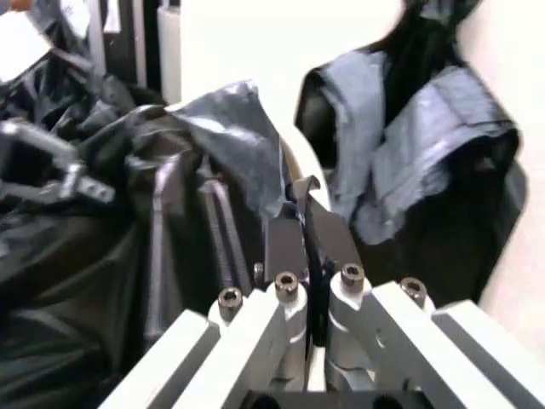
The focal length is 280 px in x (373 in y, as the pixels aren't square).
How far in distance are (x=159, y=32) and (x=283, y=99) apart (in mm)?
759

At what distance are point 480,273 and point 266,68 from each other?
0.423 metres

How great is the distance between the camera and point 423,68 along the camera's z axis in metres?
0.307

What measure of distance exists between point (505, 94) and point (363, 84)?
6.21 inches

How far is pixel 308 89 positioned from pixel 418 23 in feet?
0.444

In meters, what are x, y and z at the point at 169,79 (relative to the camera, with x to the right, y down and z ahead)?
(-0.380, -0.356, 1.044)

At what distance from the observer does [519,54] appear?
11.43 inches

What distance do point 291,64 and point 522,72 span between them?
320mm

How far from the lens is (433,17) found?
0.995ft

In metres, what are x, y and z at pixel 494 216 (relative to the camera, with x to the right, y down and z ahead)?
(0.221, 0.009, 0.267)

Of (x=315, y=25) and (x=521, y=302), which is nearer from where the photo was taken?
(x=521, y=302)

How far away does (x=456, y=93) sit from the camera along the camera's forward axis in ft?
0.881

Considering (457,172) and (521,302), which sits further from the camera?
(521,302)

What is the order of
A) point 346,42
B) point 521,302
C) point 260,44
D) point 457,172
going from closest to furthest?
point 457,172 < point 521,302 < point 346,42 < point 260,44

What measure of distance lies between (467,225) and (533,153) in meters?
0.103

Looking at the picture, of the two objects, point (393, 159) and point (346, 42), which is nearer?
point (393, 159)

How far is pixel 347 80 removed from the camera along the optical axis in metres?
0.311

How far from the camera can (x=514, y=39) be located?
291 mm

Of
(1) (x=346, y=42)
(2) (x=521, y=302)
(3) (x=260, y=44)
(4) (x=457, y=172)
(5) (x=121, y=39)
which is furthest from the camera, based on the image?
(5) (x=121, y=39)

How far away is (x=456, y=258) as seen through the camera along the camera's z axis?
29.9cm

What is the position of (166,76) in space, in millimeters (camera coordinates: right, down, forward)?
(-394, -369, 1054)

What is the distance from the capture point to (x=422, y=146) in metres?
0.278

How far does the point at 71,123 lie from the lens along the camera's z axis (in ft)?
2.183
